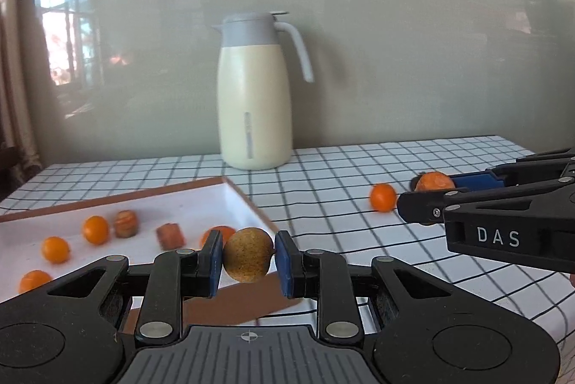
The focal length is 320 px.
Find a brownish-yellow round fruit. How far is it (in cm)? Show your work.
Pixel: (248, 250)
Opposite edges: (248, 227), (248, 282)
Size in pixels = 282 − 227 = 55 px
Actual size ≈ 2.5 cm
Distance from the camera = focal length × actual size / size in pixels = 320 × 2.5 / 55 = 14.5 cm
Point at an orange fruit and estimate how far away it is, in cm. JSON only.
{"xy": [95, 229], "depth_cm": 34.7}
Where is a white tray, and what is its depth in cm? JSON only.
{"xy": [7, 250], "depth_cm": 32.6}
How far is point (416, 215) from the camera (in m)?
0.164
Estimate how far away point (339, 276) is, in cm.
8.5
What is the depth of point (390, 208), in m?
0.390
